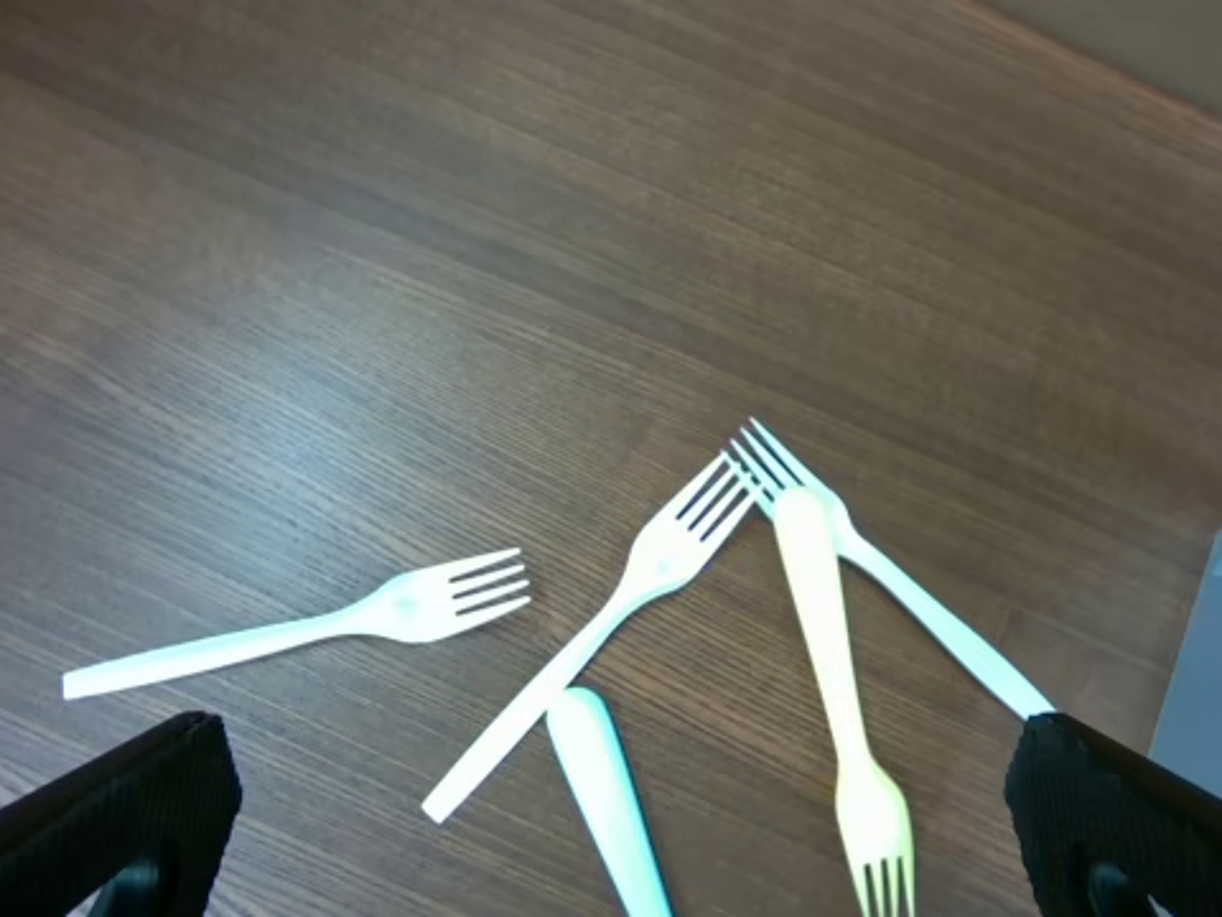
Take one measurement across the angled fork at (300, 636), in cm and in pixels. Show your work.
True span ≈ 16.8 cm
Edges: (64, 695), (526, 580)
Apparent span = sqrt((526 - 64)^2 + (695 - 580)^2) = 476 px
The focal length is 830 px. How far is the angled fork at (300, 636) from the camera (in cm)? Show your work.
Depth = focal length * true span / apparent span = 830 * 16.8 / 476 = 29.3 cm
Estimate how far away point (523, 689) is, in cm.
30.7
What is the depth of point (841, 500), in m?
0.34
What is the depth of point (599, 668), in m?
0.31
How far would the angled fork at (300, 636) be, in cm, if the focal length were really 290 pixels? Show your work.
Depth = focal length * true span / apparent span = 290 * 16.8 / 476 = 10.2 cm
